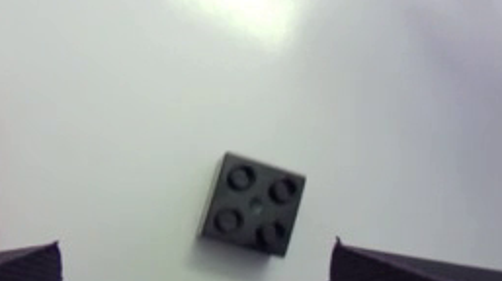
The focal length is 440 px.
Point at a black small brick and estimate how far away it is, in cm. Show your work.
Position in the image: (254, 203)
Endpoints: (212, 194), (295, 218)
Apparent size = √((295 - 212)² + (218 - 194)²) = 86 px
True size ≈ 3.1 cm
Depth = focal length × true size / apparent size = 440 × 3.1 / 86 = 15.9 cm
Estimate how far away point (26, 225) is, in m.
0.163
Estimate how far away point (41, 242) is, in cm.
16.3
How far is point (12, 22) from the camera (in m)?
0.180
